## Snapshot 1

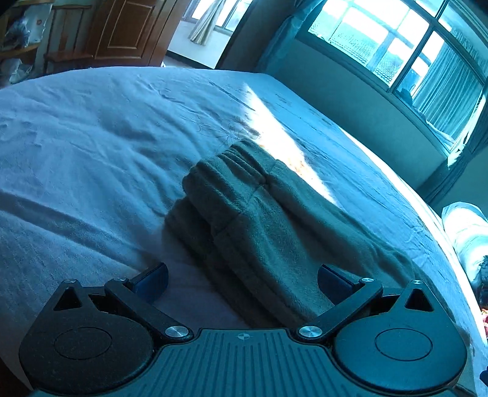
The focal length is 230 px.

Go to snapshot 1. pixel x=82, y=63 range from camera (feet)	3.5
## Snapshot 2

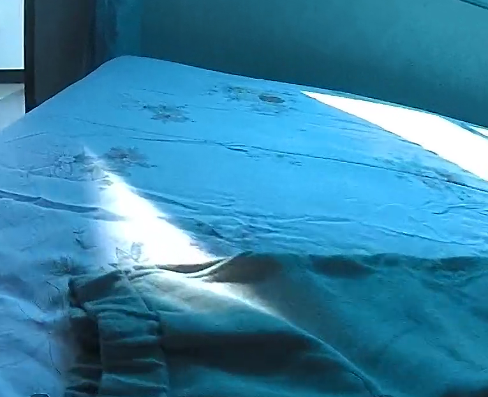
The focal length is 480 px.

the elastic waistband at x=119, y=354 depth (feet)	1.0
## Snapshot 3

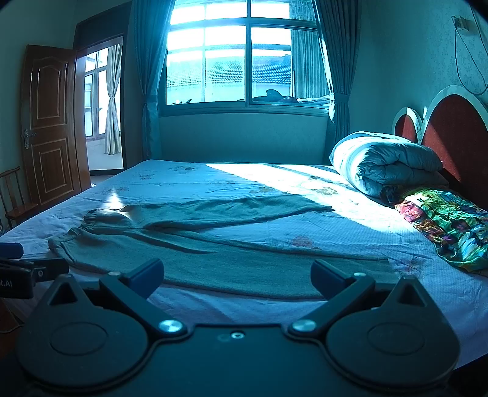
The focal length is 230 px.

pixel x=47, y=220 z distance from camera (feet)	2.1
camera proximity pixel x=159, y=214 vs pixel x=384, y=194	pixel x=159, y=214
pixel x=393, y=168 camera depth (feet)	2.8
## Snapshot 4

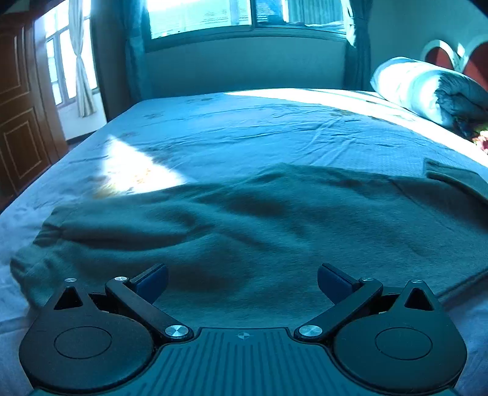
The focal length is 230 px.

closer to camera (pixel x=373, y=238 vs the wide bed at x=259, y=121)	pixel x=373, y=238
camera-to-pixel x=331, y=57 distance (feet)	4.6
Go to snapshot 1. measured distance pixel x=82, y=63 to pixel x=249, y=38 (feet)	4.1
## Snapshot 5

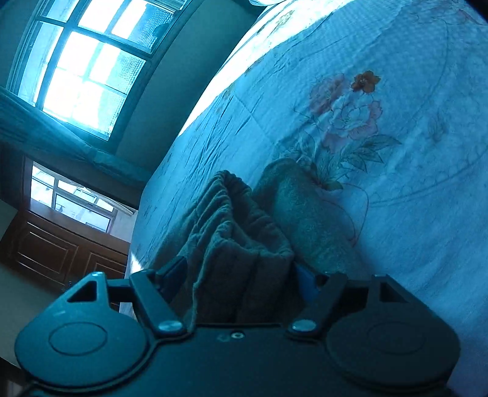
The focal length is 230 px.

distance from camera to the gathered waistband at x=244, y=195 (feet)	0.6
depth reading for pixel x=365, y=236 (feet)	0.4
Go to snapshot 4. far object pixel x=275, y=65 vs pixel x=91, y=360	pixel x=275, y=65
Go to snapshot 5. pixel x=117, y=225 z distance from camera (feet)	12.4
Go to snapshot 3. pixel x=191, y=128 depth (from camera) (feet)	6.3
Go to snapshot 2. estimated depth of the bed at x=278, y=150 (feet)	2.5
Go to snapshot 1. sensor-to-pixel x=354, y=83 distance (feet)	4.3
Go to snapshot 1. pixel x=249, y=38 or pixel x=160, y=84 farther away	pixel x=249, y=38
